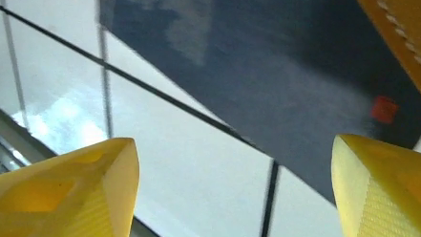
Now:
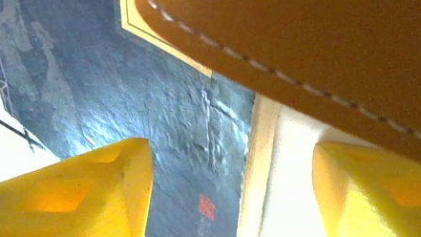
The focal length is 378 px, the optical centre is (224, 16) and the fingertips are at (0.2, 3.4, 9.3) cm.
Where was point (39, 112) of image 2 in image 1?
[150, 22]
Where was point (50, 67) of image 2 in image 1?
out of view
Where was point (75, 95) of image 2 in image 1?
out of view
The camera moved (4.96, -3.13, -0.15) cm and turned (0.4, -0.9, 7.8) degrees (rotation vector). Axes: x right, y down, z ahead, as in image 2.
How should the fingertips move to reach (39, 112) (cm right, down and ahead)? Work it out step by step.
In image 1: (150, 22)
Lens distortion: small
With the camera's turn undone = (150, 22) rotated by (-0.4, 0.9, -7.8) degrees = (158, 34)
Parallax in x = 158 − 39 = 119 px
Pixels from centre = 158 − 224 = -66 px
Depth = (focal length × move right − pixels from centre × move ahead) ÷ parallax = (378 × 4.96 − (-66) × (-0.15)) ÷ 119 = (1874.88 − 9.9) ÷ 119 = 1864.98 ÷ 119 = 15.7 cm
Right of the camera = (x − centre x) × depth ÷ focal length = (39 − 224) × 15.7 ÷ 378 = -7.7 cm
Down from the camera = (y − centre y) × depth ÷ focal length = (112 − 16) × 15.7 ÷ 378 = 4.0 cm
Offset = (right, down, depth) − fingertips = (-7.7, 4.0, 15.7) − (0.2, 3.4, 9.3) = (-7.9, 0.6, 6.4) cm
Between the fingers? no
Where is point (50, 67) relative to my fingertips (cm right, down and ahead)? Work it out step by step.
In image 1: out of view, so can't triangulate
Depth by eye ≈ 13.1 cm
Right of the camera = (x − centre x) × depth ÷ focal length = (50 − 224) × 13.1 ÷ 378 = -6.0 cm
Down from the camera = (y − centre y) × depth ÷ focal length = (67 − 16) × 13.1 ÷ 378 = 1.8 cm
Offset = (right, down, depth) − fingertips = (-6.0, 1.8, 13.1) − (0.2, 3.4, 9.3) = (-6.2, -1.6, 3.8) cm
Between the fingers? no
